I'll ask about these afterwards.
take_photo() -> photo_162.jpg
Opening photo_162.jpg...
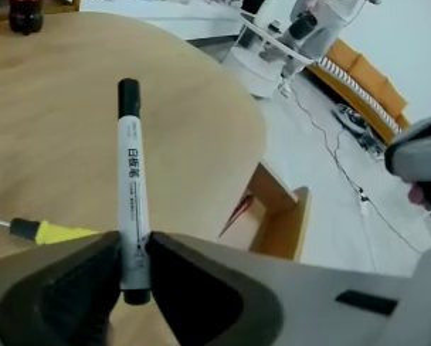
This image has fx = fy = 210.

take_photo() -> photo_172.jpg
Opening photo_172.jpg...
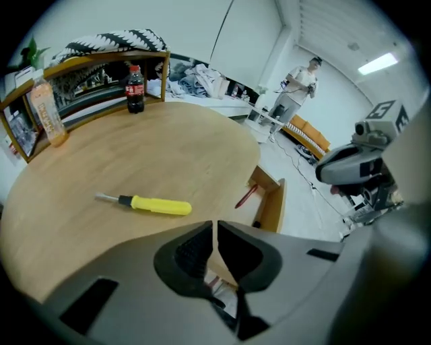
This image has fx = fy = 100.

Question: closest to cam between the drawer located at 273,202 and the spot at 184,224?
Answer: The spot at 184,224

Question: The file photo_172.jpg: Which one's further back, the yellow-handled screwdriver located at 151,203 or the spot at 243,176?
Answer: The spot at 243,176

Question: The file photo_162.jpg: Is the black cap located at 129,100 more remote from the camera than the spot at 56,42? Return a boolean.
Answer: False

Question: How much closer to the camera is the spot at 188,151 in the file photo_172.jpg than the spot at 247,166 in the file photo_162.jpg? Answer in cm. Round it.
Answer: 9 cm

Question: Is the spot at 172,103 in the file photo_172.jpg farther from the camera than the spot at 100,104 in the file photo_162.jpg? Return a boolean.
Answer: True

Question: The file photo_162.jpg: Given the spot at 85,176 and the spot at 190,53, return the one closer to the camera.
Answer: The spot at 85,176

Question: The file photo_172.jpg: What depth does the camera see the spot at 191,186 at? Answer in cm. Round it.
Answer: 18 cm

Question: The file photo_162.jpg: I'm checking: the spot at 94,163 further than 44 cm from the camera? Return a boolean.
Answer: False

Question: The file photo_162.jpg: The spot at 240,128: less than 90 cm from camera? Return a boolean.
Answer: True

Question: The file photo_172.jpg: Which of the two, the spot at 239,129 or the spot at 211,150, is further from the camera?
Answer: The spot at 239,129

